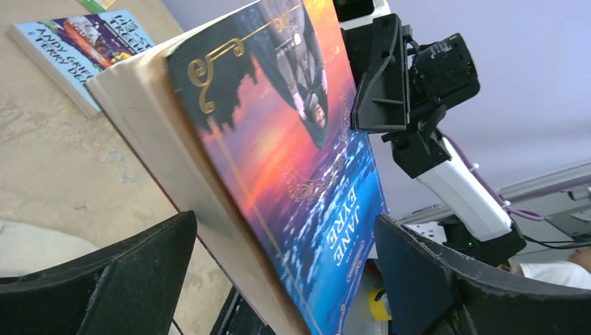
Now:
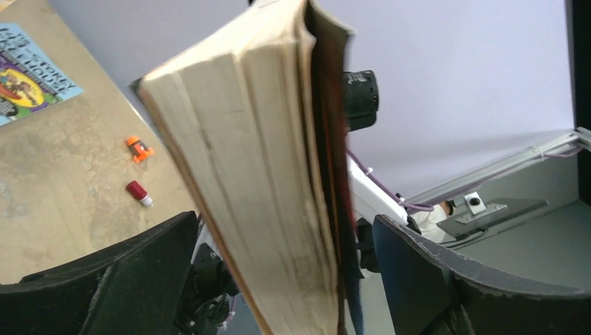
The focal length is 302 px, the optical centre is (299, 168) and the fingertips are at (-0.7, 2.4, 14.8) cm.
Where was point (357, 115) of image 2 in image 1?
[454, 88]
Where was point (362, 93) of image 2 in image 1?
[450, 64]
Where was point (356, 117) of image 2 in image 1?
[453, 91]
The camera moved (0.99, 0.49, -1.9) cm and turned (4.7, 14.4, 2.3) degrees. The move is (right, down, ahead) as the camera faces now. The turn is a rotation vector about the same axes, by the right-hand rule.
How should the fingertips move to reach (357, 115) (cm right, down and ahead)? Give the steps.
In image 1: (454, 88)
Lens distortion: too large to triangulate
Estimated depth ≈ 38.5 cm
Right of the camera = (x − centre x) × depth / focal length = (357 − 299) × 38.5 / 302 = 7.4 cm
Down from the camera = (y − centre y) × depth / focal length = (115 − 168) × 38.5 / 302 = -6.8 cm
From the fingertips = (right, down, depth) − fingertips = (7.4, -6.8, 38.5) − (-0.7, 2.4, 14.8) = (8.1, -9.2, 23.7) cm
Between the fingers? no
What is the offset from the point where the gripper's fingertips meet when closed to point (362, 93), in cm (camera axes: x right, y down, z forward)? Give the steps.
In image 1: (450, 64)
Lens distortion: too large to triangulate
Estimated depth ≈ 36.6 cm
Right of the camera = (x − centre x) × depth / focal length = (362 − 299) × 36.6 / 302 = 7.6 cm
Down from the camera = (y − centre y) × depth / focal length = (93 − 168) × 36.6 / 302 = -9.1 cm
From the fingertips = (right, down, depth) − fingertips = (7.6, -9.1, 36.6) − (-0.7, 2.4, 14.8) = (8.3, -11.5, 21.8) cm
Between the fingers? no
